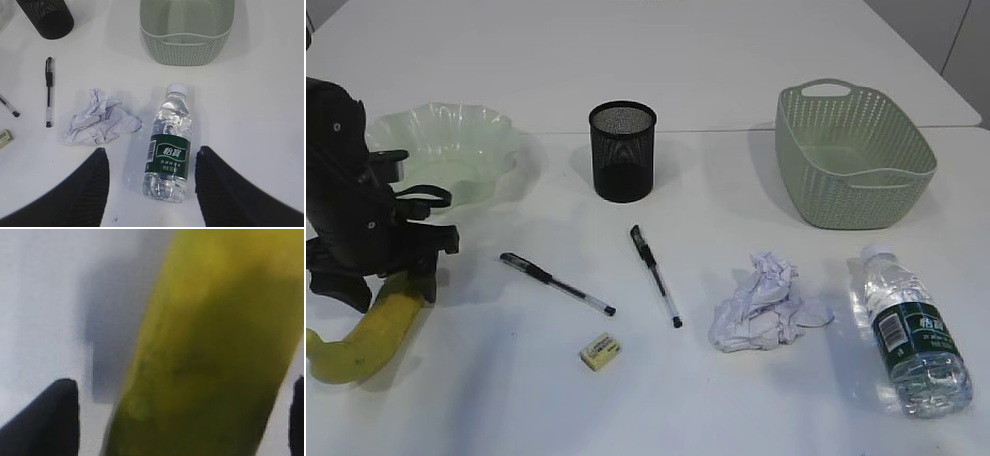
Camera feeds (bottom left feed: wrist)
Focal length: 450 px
For alignment with the banana at (232, 334), what lateral step should the arm take? (in centimeters) Count left as positive.
Answer:
-0.9
The banana at (232, 334) - up or down from the gripper axis in the wrist image?
Answer:
up
